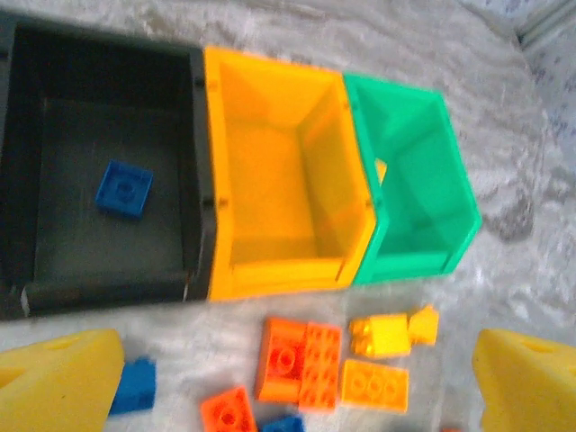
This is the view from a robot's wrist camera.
Suppose the lens faces south horizontally: is the black bin located at (109, 290) more to the east or west of the image centre? east
Suppose a check flags an error unless the blue brick located at (124, 189) sits right of the gripper from the camera's view. Would the check pass? no
In which direction, right or left, would the blue brick located at (124, 189) travel across the frame if it were taken away from the middle? left
